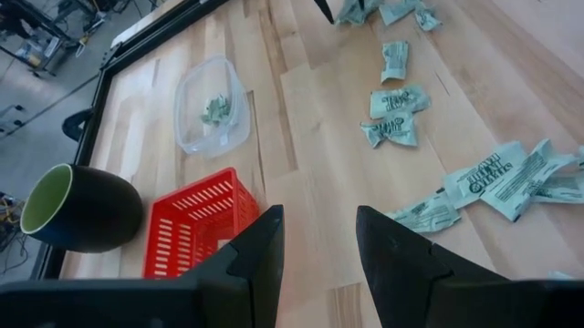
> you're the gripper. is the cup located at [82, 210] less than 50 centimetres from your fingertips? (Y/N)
Y.
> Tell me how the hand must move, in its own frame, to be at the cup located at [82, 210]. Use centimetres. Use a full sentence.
Go 24.6 centimetres to the left, 10.2 centimetres down and 19.1 centimetres forward.
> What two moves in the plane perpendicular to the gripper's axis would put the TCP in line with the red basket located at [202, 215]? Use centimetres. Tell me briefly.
Move 11.6 centimetres to the left and 11.2 centimetres down.
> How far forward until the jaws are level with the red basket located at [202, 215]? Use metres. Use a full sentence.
The axial distance from the jaws to the red basket located at [202, 215] is 0.200 metres.
